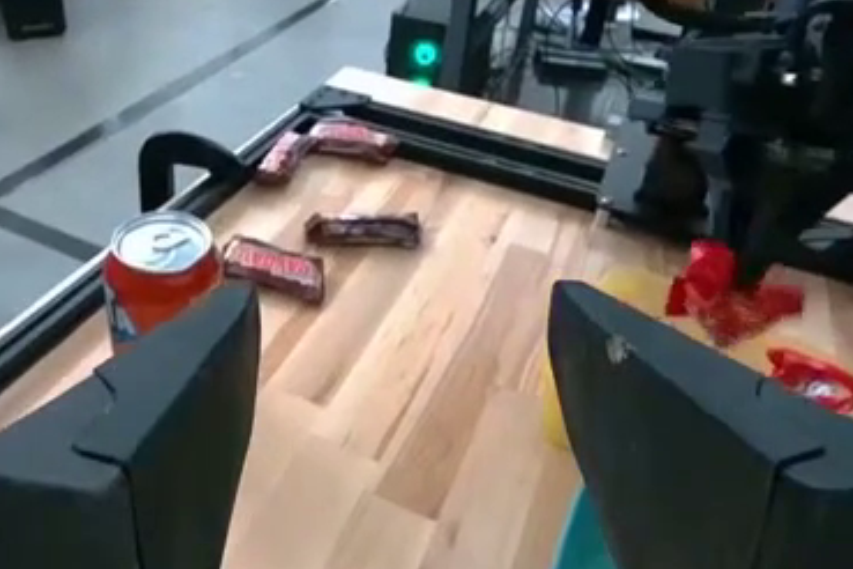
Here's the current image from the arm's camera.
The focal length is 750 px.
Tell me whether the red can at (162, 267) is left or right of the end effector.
left

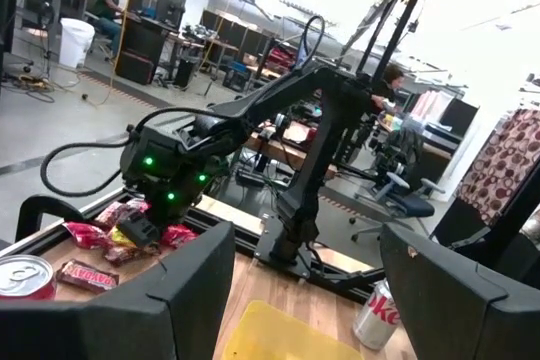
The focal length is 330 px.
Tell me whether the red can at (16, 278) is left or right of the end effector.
left

